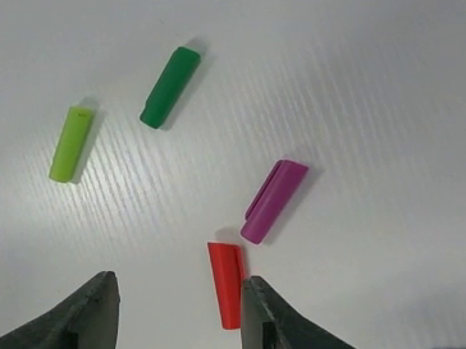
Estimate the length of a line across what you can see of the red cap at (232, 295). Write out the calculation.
Actual span ~ 4.0 cm
Edges: (223, 243), (239, 327)
Span in the image = sqrt((239 - 223)**2 + (327 - 243)**2) = 86 px
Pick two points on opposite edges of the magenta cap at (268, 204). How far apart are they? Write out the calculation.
Actual span ~ 4.0 cm
Edges: (247, 238), (295, 162)
Span in the image = sqrt((295 - 247)**2 + (238 - 162)**2) = 90 px
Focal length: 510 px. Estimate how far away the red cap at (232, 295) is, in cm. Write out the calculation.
Distance from the camera = focal length * actual span / span in the image = 510 * 4.0 / 86 = 23.7 cm
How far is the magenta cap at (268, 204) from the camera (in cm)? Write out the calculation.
Distance from the camera = focal length * actual span / span in the image = 510 * 4.0 / 90 = 22.7 cm
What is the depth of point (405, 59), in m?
0.211
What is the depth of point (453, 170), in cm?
20.5
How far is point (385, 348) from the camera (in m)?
0.217
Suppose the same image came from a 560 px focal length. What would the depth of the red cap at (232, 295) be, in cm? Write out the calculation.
Distance from the camera = focal length * actual span / span in the image = 560 * 4.0 / 86 = 26.0 cm
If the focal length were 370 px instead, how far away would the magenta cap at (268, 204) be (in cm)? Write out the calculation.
Distance from the camera = focal length * actual span / span in the image = 370 * 4.0 / 90 = 16.4 cm
